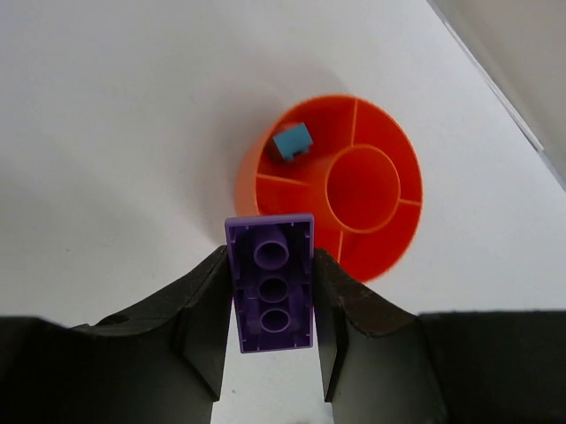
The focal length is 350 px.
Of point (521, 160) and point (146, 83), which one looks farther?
point (521, 160)

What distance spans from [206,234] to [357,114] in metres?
0.171

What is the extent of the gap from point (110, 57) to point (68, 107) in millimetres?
56

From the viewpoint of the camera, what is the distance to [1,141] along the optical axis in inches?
10.46

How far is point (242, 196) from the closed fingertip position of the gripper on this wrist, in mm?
143

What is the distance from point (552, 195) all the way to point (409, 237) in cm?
34.8

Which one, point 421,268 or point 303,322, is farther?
point 421,268

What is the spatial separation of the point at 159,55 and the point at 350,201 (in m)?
0.215

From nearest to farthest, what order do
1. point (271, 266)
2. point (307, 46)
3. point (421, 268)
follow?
point (271, 266), point (307, 46), point (421, 268)

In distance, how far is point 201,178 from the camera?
1.049ft

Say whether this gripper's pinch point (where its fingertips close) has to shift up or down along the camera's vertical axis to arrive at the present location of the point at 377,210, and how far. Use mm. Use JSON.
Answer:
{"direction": "up", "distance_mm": 21}

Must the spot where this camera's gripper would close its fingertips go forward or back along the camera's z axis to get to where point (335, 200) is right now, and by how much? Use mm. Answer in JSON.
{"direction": "forward", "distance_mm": 171}

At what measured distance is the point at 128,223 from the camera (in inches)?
11.72

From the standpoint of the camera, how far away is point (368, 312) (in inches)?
3.09

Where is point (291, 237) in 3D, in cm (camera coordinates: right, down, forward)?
(0.2, 0.8, 14.0)

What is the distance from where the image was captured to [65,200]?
28.0cm

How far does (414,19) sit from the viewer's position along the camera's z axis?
407 mm

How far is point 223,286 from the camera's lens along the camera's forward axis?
0.389ft

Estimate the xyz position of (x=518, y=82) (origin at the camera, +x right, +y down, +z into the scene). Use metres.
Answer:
(0.306, -0.176, 0.449)

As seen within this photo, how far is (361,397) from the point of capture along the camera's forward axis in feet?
0.208

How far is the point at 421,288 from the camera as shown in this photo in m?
0.410

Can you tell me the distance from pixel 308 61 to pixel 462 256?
301 mm

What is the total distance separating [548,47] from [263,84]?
33.6cm

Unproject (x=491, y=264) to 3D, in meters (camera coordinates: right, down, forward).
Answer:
(0.271, 0.063, 0.451)

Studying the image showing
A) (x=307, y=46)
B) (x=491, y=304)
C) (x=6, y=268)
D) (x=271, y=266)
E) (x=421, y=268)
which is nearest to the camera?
(x=271, y=266)

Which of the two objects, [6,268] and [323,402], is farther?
[323,402]

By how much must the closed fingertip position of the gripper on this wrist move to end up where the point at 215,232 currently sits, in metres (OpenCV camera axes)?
(-0.060, -0.001, 0.174)
